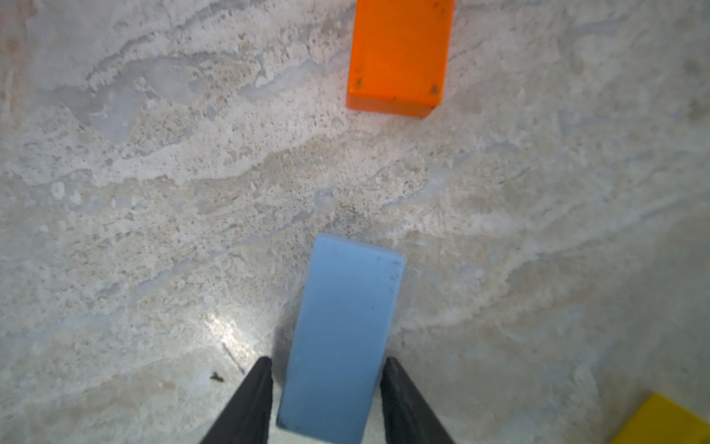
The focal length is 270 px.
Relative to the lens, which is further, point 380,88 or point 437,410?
point 437,410

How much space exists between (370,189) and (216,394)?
9.3 centimetres

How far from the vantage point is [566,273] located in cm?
10.4

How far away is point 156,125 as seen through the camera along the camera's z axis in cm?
9.3

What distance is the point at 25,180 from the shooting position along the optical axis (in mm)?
92

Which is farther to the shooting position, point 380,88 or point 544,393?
point 544,393

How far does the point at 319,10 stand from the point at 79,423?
173 millimetres

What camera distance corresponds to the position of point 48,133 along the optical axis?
0.299 feet

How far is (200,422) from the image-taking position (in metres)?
0.100

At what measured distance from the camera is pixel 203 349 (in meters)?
0.098

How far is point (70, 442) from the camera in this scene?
3.83 inches

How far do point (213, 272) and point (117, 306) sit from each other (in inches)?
1.57

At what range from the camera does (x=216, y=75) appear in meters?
0.093

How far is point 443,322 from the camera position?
10.2cm

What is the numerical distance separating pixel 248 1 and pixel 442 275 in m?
0.115

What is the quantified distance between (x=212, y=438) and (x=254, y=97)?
0.312 feet

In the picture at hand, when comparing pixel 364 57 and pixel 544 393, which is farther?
pixel 544 393

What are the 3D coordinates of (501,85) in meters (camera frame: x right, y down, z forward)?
(0.051, -0.045, 0.099)

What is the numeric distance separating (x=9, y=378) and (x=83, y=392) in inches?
1.23

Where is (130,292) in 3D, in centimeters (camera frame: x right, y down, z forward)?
(-8.6, 2.5, 9.6)

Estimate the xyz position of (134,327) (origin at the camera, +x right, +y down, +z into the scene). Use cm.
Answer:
(-8.5, 3.8, 9.6)
